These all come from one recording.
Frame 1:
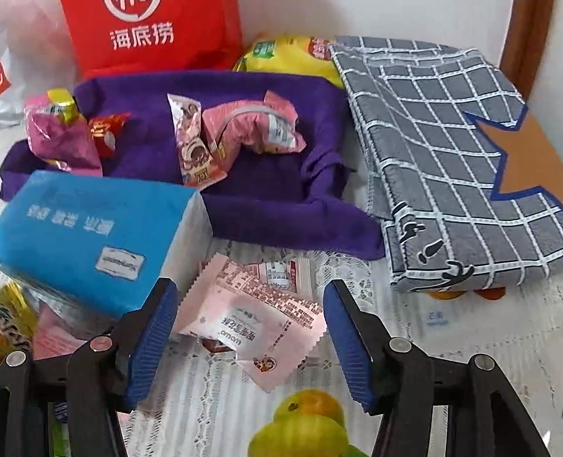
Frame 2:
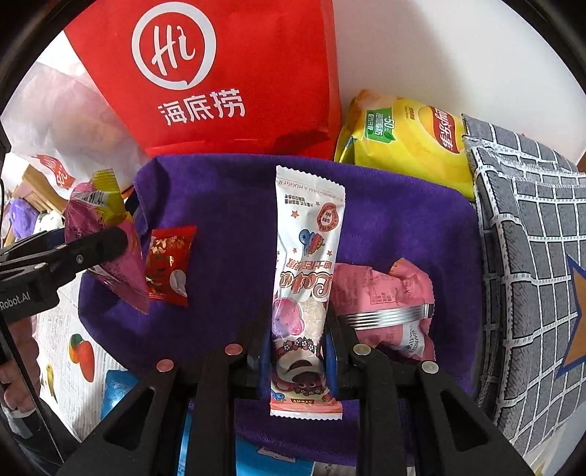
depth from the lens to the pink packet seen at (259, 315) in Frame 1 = 14.9 cm
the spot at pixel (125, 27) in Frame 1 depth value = 28.1 cm
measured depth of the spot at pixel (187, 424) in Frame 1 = 14.3 cm
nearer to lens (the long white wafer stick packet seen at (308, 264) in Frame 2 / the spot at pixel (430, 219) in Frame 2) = The long white wafer stick packet seen at (308, 264) in Frame 2
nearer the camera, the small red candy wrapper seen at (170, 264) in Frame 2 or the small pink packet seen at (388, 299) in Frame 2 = The small pink packet
